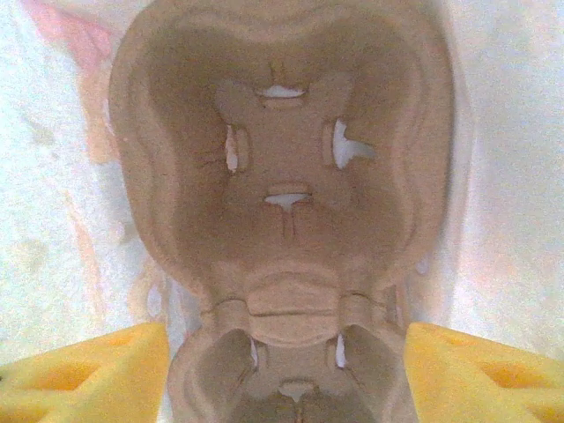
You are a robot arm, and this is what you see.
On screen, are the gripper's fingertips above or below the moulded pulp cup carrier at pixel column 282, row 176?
Below.
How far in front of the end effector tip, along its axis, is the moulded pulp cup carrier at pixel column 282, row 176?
Roughly 8.0cm.
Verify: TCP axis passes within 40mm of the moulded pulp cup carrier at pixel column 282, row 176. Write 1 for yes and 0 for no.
1
